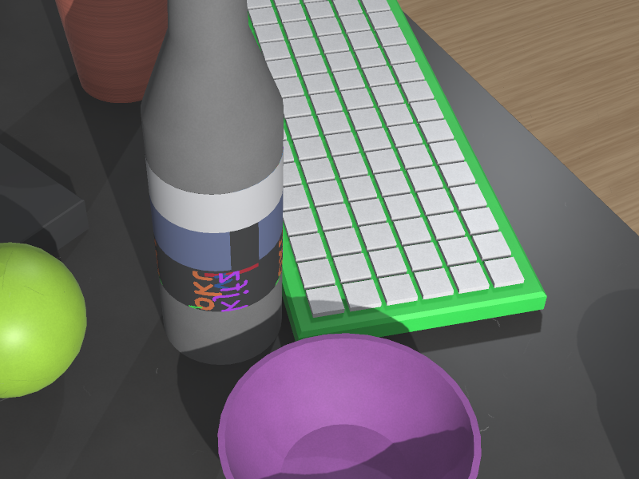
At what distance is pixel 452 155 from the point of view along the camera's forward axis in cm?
63.7

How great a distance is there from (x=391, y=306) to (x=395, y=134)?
130 mm

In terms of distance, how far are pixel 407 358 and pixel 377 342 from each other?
0.051 ft

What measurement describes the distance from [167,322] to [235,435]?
8.6 centimetres

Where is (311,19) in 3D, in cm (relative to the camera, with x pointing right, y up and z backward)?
(-0.5, 14.4, -73.0)

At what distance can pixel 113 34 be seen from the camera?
64.4 centimetres

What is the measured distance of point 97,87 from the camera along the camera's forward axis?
68.1 cm

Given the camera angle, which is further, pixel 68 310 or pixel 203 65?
pixel 68 310

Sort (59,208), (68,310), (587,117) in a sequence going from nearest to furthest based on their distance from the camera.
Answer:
1. (68,310)
2. (59,208)
3. (587,117)

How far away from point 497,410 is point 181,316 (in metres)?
0.157

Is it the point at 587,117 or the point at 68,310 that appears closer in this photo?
the point at 68,310

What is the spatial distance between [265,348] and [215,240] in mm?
90

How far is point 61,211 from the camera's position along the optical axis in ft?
1.929

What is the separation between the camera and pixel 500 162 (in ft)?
2.165

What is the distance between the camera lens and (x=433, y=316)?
560 millimetres

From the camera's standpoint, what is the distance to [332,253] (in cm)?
58.1

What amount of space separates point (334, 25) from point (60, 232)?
238mm

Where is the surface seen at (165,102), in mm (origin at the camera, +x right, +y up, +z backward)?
(-61, 55, -448)

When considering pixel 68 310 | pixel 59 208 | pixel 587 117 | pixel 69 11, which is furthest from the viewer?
pixel 587 117

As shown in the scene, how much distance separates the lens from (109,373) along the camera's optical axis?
54.4 centimetres

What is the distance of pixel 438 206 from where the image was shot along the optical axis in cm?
60.8

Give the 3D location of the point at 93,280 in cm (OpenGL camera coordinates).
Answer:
(-11.8, -2.2, -58.5)
